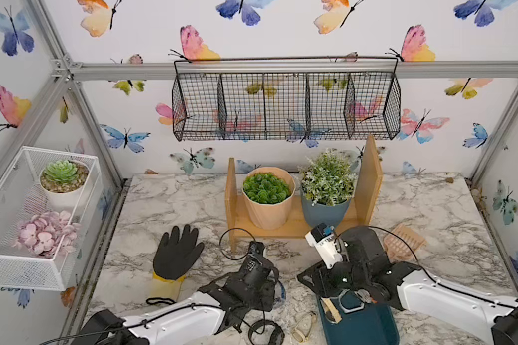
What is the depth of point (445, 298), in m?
0.561
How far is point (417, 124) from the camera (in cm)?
112.4
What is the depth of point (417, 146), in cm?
117.4
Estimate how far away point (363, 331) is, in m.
0.919
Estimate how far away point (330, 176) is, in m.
0.901
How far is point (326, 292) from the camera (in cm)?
76.8
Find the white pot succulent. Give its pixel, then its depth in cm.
(62, 183), 72.8 cm
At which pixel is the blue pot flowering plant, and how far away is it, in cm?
(327, 181), 90.2 cm
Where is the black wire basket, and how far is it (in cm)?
(362, 99), 99.6 cm
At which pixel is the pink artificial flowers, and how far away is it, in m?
(50, 232), 0.639 m
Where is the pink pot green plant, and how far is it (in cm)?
(268, 193), 93.0 cm
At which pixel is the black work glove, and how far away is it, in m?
(175, 249), 1.036 m
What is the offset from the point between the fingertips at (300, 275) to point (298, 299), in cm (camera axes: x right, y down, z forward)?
0.2, 7.7, 10.1
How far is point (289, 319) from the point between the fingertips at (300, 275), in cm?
13.5
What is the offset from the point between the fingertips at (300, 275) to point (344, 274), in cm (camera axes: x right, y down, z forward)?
8.2, -2.0, -11.1
